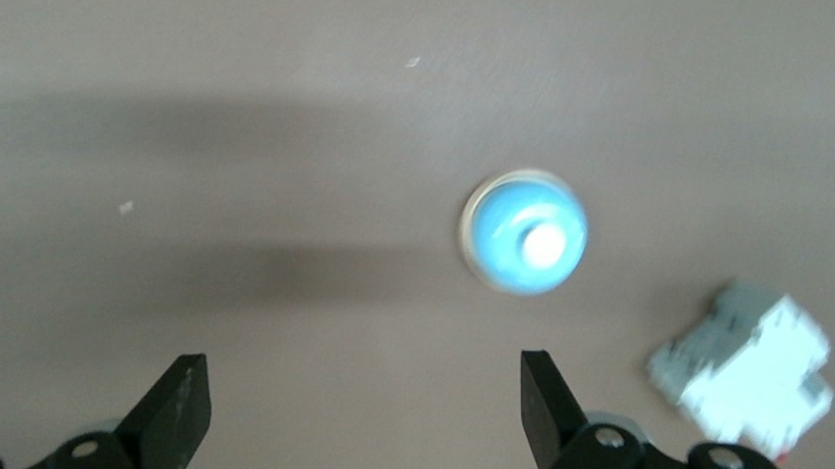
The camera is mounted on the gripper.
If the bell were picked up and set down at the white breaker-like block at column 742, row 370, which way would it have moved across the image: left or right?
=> right
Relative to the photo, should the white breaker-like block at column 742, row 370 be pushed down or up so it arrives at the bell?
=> up
